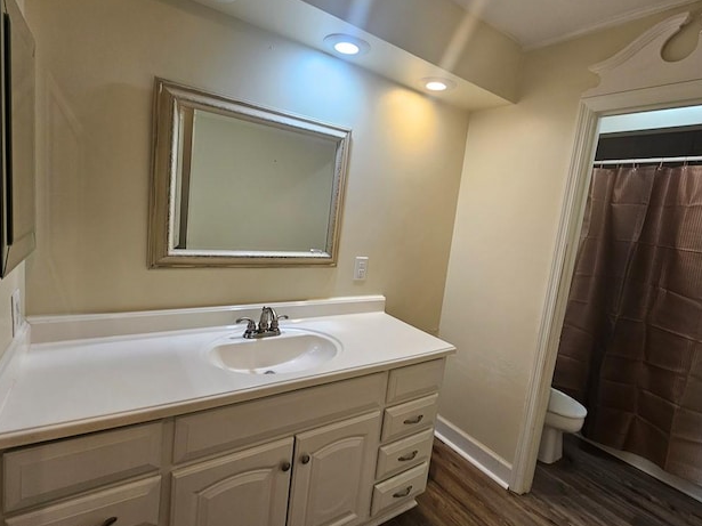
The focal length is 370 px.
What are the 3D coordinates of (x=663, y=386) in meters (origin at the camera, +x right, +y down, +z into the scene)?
(1.80, 0.71, 2.12)

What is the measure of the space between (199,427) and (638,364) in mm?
2480

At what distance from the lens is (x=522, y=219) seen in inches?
76.8

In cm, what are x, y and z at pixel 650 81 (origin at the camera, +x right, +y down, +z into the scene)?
(122, -74, 149)

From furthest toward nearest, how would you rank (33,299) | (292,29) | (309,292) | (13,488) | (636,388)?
(636,388) → (309,292) → (292,29) → (33,299) → (13,488)

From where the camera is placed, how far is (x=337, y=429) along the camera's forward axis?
1.33 m

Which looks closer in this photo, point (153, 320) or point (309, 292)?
point (153, 320)

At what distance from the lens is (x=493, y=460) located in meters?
2.08

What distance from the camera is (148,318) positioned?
1.37m

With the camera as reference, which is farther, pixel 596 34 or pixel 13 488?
pixel 596 34

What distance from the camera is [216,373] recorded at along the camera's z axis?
1146 millimetres

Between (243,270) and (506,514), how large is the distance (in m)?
1.74

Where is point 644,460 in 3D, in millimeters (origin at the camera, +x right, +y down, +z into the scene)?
(1796, 1209, 2262)

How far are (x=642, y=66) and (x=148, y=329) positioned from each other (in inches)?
87.6

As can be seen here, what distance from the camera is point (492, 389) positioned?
2103 millimetres

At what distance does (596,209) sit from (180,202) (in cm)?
249

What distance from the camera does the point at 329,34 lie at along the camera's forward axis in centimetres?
142

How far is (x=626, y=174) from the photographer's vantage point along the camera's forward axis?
2.29 meters

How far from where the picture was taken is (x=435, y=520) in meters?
1.74

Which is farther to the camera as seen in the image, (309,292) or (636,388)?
(636,388)

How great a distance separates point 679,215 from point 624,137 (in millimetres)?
651

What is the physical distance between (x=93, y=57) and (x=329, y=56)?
0.89m

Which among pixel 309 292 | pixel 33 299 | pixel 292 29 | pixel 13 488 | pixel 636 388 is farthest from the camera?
pixel 636 388
